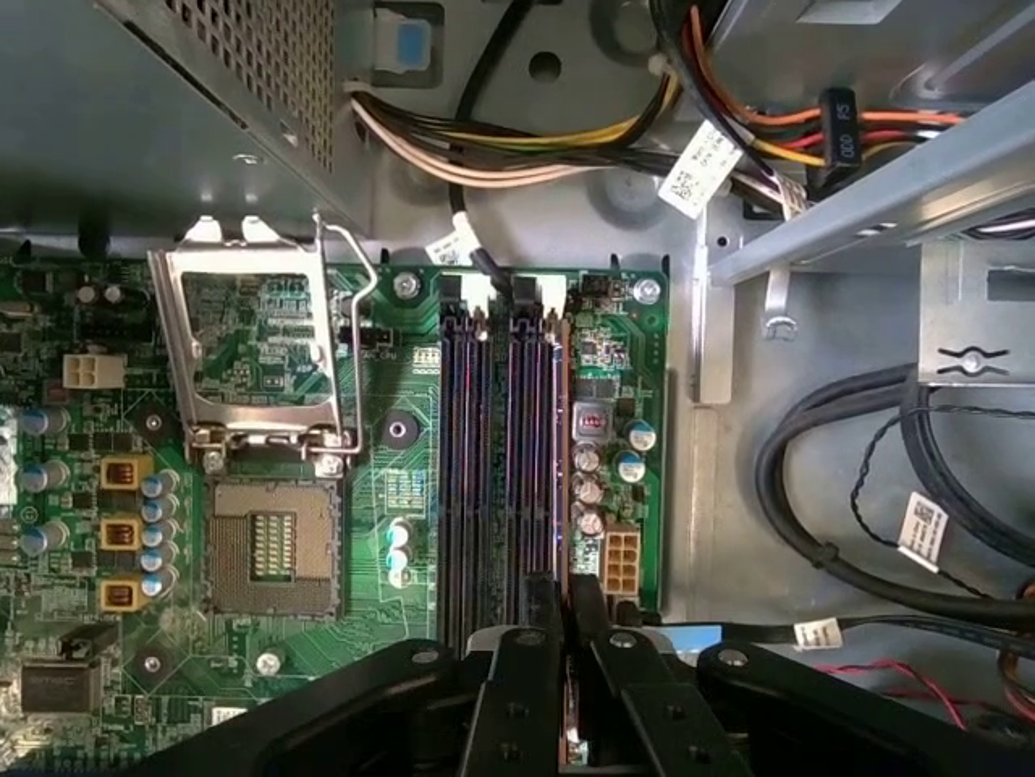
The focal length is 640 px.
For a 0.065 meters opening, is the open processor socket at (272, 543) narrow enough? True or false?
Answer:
True.
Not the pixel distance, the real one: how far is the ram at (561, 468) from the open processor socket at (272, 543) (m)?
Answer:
0.092 meters.
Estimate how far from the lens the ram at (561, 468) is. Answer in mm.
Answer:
182 millimeters.
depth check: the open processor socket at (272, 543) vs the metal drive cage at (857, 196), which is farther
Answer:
The open processor socket.
